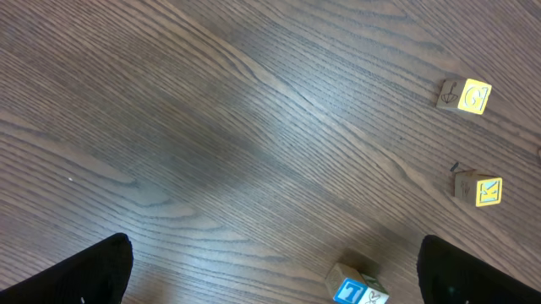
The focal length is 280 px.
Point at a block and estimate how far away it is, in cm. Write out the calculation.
Position in the image: (465, 93)
Edges: (461, 110), (466, 80)
Size in pixels = √((466 - 461)² + (110 - 80)²) = 30 px
Real size ≈ 3.0 cm
Depth = focal length × real size / size in pixels = 280 × 3.0 / 30 = 28.0 cm
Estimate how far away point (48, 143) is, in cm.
25.7
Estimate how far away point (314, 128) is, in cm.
28.6
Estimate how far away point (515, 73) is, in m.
0.303
